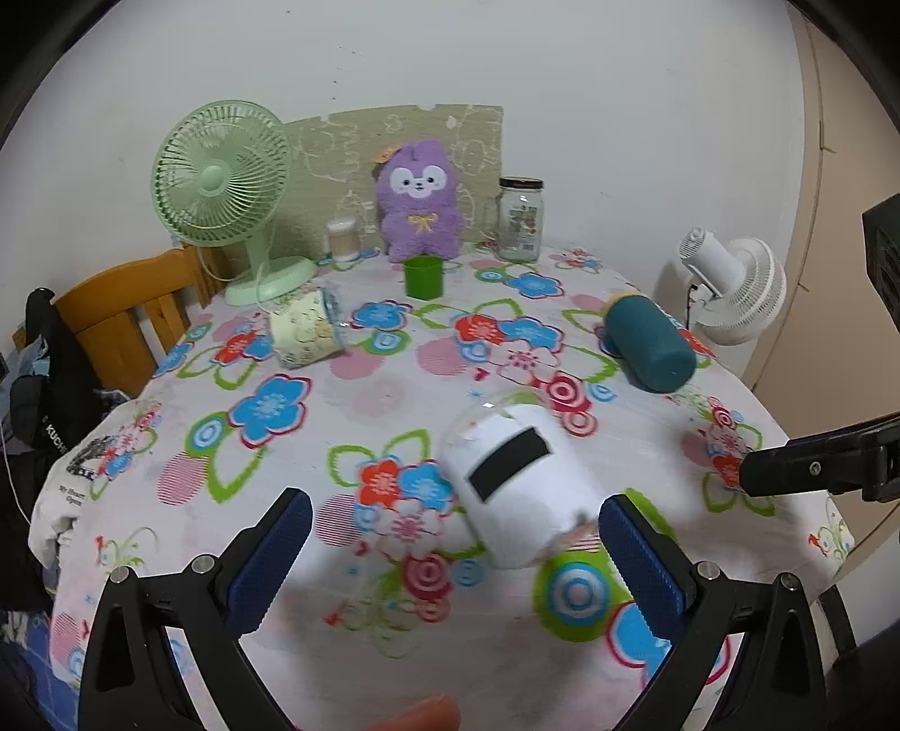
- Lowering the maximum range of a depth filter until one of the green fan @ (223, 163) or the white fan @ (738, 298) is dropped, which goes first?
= the white fan
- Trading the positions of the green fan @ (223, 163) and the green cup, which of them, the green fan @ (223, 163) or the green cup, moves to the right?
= the green fan
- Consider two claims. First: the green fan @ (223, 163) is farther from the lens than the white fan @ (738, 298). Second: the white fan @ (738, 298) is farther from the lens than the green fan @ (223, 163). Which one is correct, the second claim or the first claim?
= the second claim
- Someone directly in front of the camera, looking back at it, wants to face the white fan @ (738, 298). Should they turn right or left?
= left
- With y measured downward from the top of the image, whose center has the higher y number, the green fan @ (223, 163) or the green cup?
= the green cup
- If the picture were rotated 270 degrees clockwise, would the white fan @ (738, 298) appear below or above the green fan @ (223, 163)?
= above
